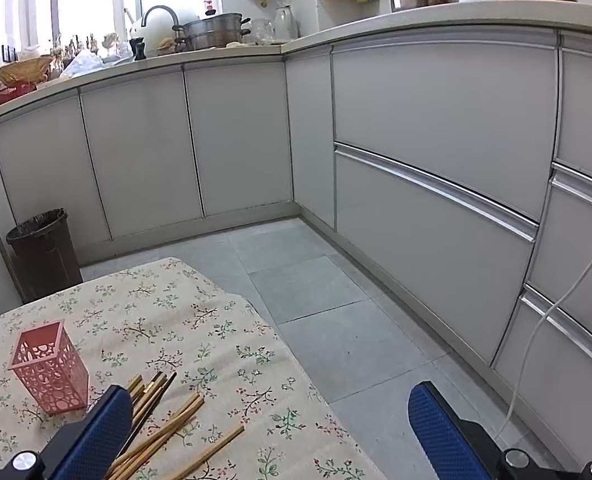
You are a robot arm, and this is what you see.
- Quick one: how much further out is the spot at pixel column 14, row 251 than the spot at pixel column 398, row 458? Answer in centimetres. Spell it out.
- thirty-seven centimetres
- Quick one: how much further out is the spot at pixel column 167, row 223 than the spot at pixel column 545, row 272? Answer in centimetres. Spell it out.
- ninety centimetres
- Quick one: how much further out is the spot at pixel column 175, row 43 than the spot at pixel column 359, row 236? Answer in centimetres. Spell it out.
- twenty-eight centimetres
- What's the range from the camera to the spot at pixel column 77, row 77? Answer in centimetres. Spell it out.
- ninety-seven centimetres
